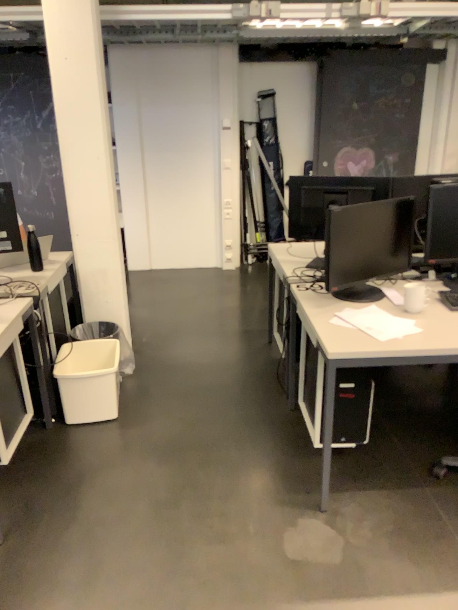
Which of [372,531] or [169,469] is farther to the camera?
[169,469]

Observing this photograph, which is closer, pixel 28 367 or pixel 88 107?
pixel 28 367

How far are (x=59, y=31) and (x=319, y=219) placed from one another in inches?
68.6

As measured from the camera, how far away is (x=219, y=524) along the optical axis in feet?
6.63

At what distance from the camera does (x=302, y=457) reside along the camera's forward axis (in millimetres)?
2400

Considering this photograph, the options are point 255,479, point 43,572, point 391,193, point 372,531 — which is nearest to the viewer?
point 43,572

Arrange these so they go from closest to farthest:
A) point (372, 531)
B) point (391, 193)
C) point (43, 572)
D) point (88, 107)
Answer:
1. point (43, 572)
2. point (372, 531)
3. point (391, 193)
4. point (88, 107)

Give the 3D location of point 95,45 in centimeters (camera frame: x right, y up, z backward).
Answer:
(-74, 141, -281)

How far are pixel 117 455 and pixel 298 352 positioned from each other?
1011 mm

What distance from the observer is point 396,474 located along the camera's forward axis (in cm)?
227

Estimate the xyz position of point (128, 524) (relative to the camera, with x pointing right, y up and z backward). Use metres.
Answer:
(-0.40, -0.91, -2.02)

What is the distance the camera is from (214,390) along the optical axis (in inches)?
119

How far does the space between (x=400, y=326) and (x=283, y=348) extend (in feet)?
3.35

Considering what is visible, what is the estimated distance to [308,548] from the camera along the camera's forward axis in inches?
74.8

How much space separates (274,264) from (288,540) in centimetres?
171

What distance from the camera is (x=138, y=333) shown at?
383 cm

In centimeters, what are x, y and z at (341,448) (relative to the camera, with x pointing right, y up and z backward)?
(53, -71, -238)

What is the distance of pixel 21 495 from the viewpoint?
7.10ft

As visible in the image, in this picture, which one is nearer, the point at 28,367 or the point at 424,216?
the point at 28,367

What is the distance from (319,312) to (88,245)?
5.38ft

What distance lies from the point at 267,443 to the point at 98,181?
180 cm

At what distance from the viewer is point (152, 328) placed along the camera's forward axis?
12.8 feet

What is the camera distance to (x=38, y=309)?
258 centimetres
